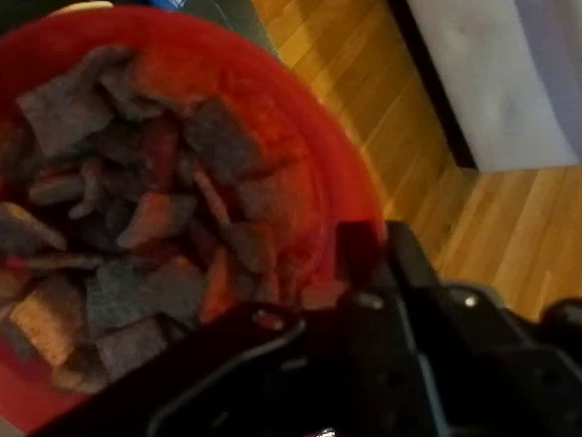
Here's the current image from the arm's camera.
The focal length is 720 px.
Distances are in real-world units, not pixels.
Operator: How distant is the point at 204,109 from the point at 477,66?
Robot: 6.8ft.
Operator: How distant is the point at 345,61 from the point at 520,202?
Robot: 3.9ft.
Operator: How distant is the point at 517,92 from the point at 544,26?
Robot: 0.8ft.
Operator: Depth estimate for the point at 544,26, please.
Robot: 6.2ft.
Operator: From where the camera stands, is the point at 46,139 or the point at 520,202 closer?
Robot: The point at 46,139.
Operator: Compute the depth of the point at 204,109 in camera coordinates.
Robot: 0.5ft.
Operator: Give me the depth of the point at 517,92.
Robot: 6.8ft.
